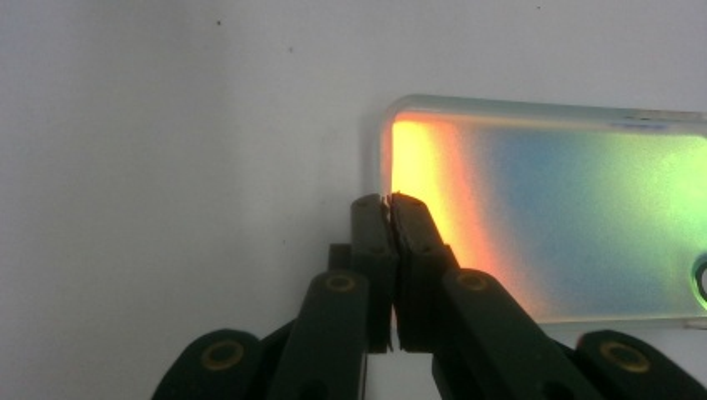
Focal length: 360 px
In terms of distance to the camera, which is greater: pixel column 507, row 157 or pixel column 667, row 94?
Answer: pixel column 667, row 94
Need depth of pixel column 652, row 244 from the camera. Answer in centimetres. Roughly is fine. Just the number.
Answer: 12
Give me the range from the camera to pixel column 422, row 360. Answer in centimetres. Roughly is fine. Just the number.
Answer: 11
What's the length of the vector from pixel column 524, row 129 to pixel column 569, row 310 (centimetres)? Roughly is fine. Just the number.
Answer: 6
